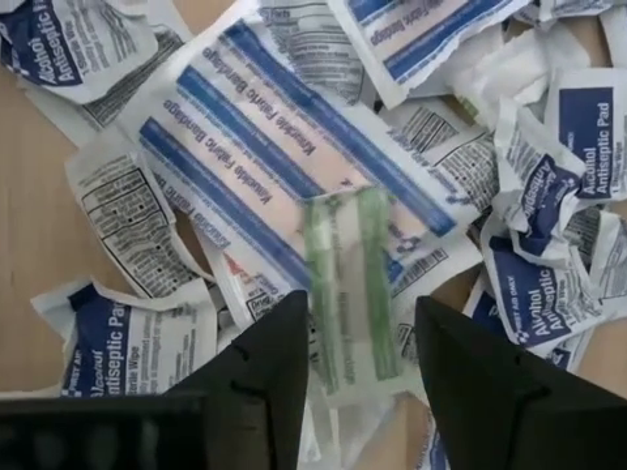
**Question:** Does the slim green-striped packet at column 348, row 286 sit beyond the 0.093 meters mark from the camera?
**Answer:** Yes

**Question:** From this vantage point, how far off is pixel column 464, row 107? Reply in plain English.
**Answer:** 0.137 meters, roughly.

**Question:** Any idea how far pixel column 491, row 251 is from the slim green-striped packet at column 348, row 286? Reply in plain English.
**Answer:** The distance is about 0.048 meters.

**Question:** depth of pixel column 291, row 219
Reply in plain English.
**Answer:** Estimated at 0.116 meters.

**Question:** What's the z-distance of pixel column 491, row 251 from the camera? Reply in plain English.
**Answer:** Maybe 0.129 meters.

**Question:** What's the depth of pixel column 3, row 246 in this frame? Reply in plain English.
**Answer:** Roughly 0.121 meters.

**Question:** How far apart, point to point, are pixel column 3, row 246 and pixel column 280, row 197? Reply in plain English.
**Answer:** I'd say 0.079 meters.

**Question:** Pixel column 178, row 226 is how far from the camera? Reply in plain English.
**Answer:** I'd estimate 0.125 meters.

